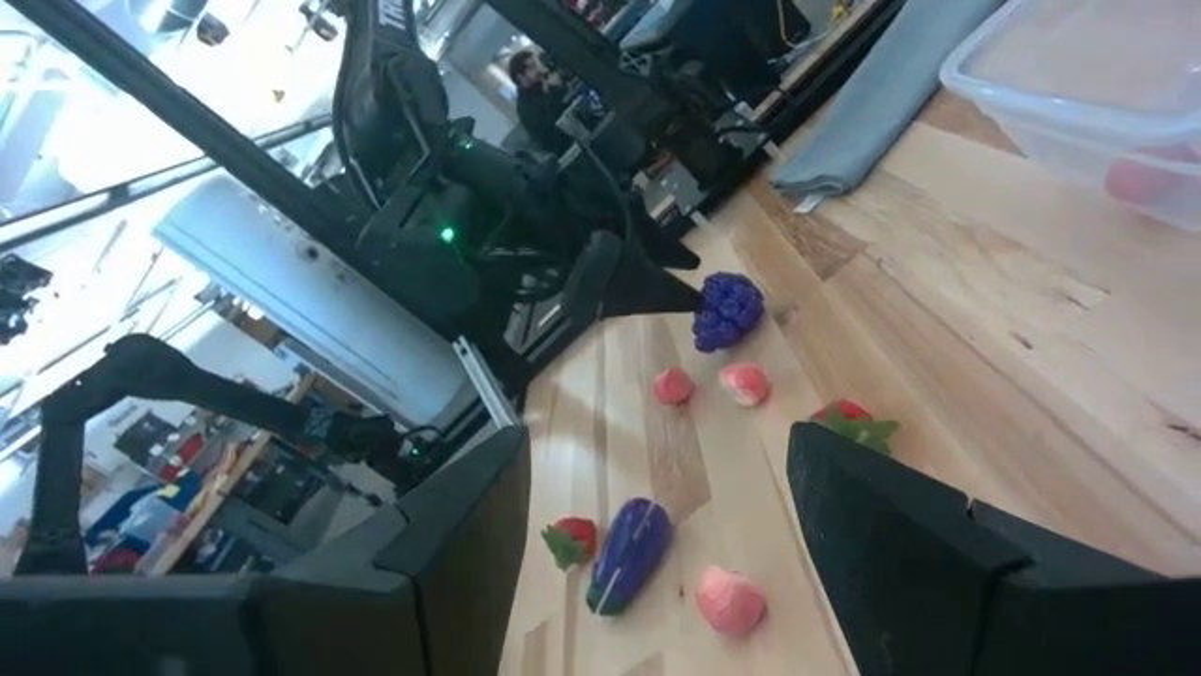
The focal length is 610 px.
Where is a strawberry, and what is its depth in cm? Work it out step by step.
Position in the image: (569, 536)
Edges: (550, 551), (595, 529)
Span in the image = √((595 - 550)² + (551 - 529)²) = 50 px
True span ≈ 3.6 cm
Depth = focal length · true span / span in the image = 610 · 3.6 / 50 = 43.9 cm
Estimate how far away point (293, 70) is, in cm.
385.7
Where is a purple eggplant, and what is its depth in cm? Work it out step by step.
Position in the image: (640, 528)
Edges: (605, 615), (653, 502)
Span in the image = √((653 - 605)² + (615 - 502)²) = 123 px
True span ≈ 7.2 cm
Depth = focal length · true span / span in the image = 610 · 7.2 / 123 = 35.7 cm
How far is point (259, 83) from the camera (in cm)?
378.4
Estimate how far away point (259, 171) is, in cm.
67.6
